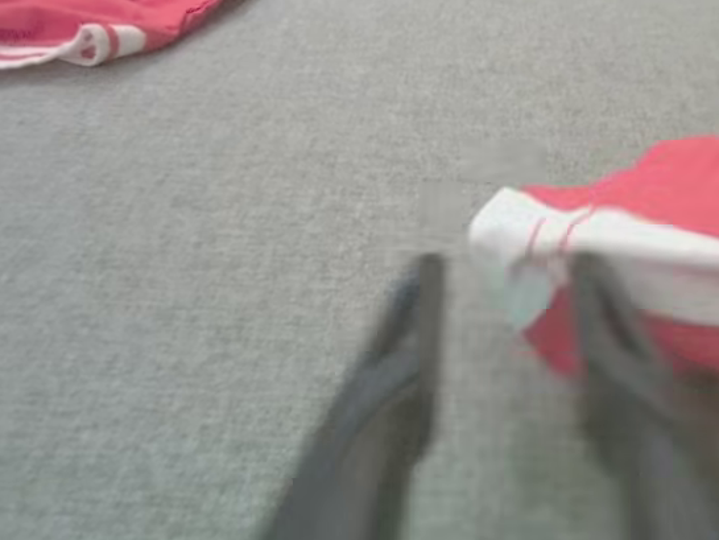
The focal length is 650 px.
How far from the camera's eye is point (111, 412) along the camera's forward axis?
0.477 feet

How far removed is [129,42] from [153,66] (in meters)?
0.01

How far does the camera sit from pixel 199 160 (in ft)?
0.65

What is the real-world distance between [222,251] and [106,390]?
41mm

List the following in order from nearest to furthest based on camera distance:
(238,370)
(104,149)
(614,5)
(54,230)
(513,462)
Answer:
(513,462)
(238,370)
(54,230)
(104,149)
(614,5)

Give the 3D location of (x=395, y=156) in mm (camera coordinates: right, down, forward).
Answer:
(11, -33, 190)

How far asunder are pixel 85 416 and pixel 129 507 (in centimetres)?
2.4

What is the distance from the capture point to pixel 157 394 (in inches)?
5.77

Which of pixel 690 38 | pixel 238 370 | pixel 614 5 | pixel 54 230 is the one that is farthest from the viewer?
pixel 614 5

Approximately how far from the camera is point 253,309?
157mm

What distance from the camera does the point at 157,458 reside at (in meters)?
0.14

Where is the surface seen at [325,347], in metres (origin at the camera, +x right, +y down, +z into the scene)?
(-0.007, 0.017, 0.148)

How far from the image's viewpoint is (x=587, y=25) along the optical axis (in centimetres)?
24.5

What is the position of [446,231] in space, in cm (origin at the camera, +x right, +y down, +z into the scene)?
(2.3, -1.0, 16.6)

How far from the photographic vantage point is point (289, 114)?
0.21 m

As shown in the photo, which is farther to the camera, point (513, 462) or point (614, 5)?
point (614, 5)

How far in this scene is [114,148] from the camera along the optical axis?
0.21 metres

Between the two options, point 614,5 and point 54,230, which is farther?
point 614,5

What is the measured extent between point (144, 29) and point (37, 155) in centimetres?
6.4

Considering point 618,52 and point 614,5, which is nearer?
point 618,52

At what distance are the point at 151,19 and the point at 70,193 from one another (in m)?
0.09

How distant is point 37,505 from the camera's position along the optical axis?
13.5cm
